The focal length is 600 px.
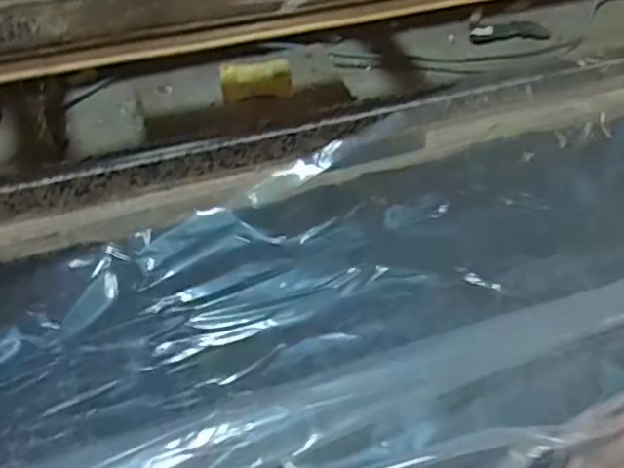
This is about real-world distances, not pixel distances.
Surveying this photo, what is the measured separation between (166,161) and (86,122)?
0.10 meters

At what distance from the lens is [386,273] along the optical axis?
355mm

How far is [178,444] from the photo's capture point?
28.9 cm

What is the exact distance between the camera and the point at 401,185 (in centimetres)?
40.0

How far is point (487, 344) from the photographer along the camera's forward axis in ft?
1.08

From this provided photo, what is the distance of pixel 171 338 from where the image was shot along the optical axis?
32.6 cm

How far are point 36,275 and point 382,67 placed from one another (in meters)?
0.30

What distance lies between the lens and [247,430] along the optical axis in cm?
29.7

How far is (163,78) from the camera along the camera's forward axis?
438 mm

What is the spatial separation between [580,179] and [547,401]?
0.16m

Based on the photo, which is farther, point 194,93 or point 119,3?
point 194,93

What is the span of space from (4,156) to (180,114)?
13.3cm

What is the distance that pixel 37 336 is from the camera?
318 mm

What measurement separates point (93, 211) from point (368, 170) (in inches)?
7.18

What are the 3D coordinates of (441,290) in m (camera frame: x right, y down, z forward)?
(0.075, 0.032, 0.349)

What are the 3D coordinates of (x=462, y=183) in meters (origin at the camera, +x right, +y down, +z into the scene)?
(0.101, -0.034, 0.402)

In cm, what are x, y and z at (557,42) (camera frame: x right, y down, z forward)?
(20.7, -16.2, 50.9)

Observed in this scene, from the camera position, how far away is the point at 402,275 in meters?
0.35

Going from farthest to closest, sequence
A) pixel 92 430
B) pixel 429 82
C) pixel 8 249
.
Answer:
pixel 429 82 > pixel 8 249 > pixel 92 430

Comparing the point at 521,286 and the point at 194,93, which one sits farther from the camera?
the point at 194,93

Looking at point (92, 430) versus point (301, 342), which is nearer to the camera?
point (92, 430)

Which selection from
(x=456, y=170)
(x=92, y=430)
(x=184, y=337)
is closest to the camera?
(x=92, y=430)

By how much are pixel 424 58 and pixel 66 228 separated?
0.31 metres
